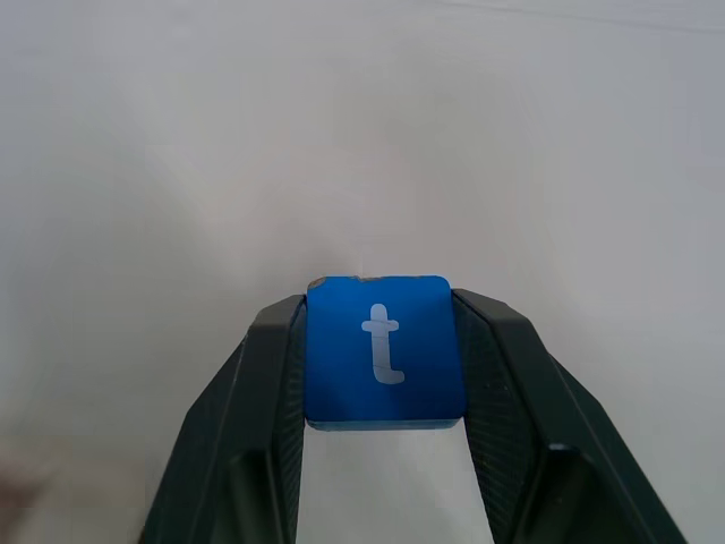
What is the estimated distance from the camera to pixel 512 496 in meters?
0.064

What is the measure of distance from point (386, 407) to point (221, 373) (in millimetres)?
33

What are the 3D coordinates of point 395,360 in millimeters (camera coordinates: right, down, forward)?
(8, 18, 89)

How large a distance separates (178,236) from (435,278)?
0.096 m

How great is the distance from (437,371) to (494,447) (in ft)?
0.069

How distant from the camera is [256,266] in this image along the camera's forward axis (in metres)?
0.146

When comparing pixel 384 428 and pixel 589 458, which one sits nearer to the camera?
pixel 589 458

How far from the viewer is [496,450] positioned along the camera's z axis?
0.225 ft

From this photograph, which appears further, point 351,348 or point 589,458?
point 351,348

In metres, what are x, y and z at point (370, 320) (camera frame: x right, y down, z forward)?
(0.003, 0.010, 0.094)

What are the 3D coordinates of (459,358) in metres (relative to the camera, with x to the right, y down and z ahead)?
(0.020, 0.017, 0.089)

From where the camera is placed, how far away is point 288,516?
66mm

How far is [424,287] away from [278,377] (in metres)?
0.045

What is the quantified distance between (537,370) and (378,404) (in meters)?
0.031

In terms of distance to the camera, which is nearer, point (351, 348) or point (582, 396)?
point (582, 396)

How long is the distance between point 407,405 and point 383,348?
0.040 feet

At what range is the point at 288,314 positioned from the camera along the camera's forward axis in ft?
0.269

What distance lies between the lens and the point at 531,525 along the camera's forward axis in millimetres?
63

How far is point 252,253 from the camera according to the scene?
0.488ft

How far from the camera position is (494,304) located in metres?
0.087

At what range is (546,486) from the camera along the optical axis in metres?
0.060
